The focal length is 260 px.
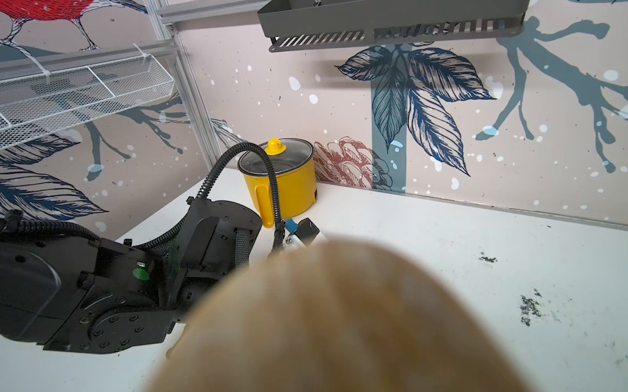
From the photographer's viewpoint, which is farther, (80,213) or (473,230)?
(80,213)

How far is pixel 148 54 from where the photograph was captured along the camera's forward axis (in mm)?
659

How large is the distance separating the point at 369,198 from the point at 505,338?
357mm

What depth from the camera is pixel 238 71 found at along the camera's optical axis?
0.721 meters

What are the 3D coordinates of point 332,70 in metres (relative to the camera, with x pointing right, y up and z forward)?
(0.046, 0.273, 0.600)

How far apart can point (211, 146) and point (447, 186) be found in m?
0.732

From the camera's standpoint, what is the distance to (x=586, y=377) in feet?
0.975

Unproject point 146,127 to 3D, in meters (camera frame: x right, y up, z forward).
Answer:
(-0.446, 0.176, 0.749)

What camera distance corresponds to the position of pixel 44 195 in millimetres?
609

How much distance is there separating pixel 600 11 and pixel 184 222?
2.093 ft

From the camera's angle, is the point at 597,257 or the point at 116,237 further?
the point at 116,237

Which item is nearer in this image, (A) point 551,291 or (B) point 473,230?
(A) point 551,291

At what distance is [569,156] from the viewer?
46.0 centimetres

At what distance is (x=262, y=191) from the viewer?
1.744ft

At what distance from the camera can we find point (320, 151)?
73.0 centimetres

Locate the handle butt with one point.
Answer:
(329,336)

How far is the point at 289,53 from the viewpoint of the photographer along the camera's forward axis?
0.629m

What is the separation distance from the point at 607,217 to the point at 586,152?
0.468 ft
